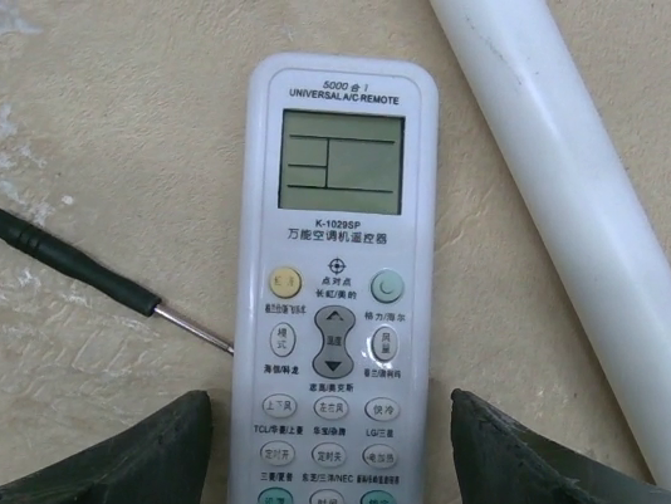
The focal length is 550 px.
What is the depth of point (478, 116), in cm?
15.9
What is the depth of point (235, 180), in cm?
15.5
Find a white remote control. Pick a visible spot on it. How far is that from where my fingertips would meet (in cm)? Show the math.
Where the fingertips would meet: pixel (331, 405), depth ≈ 14.8 cm
White remote control: pixel (337, 239), depth ≈ 13.5 cm
Ahead = object depth - fingertip depth = 13.5 - 14.8 = -1.3 cm
Right of the fingertips ≈ 0.2 cm
Down from the fingertips ≈ -4.3 cm
Total distance = sqrt(ahead^2 + right^2 + down^2) = sqrt((-1.3)^2 + 0.2^2 + (-4.3)^2) = 4.5 cm
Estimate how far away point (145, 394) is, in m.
0.15
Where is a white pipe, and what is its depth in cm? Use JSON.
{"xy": [659, 365], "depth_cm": 13.6}
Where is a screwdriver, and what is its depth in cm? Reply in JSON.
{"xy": [27, 238], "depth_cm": 14.5}
